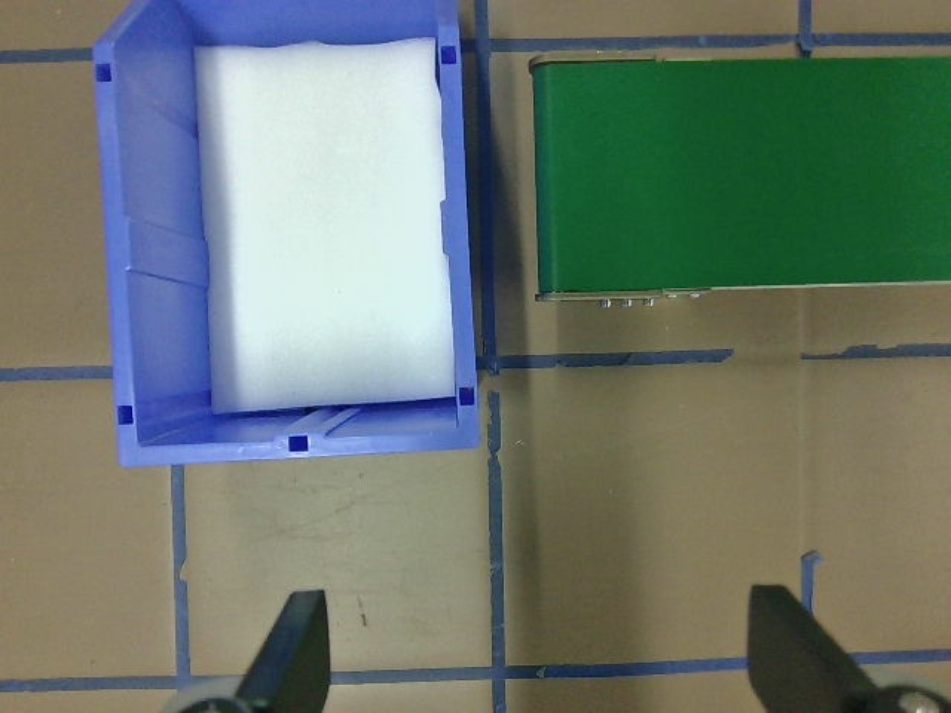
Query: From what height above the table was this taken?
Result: 0.524 m.
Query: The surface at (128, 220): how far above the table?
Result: 0.137 m.
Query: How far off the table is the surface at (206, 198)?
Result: 0.036 m.
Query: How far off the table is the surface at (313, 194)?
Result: 0.035 m.
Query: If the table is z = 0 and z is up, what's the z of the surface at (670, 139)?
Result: 0.071 m.
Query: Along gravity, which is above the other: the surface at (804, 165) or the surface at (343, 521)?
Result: The surface at (804, 165).
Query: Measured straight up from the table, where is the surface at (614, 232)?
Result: 0.073 m.
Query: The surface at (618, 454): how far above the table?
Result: 0.000 m.
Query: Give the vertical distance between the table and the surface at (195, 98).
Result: 0.037 m.
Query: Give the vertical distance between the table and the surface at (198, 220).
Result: 0.043 m.
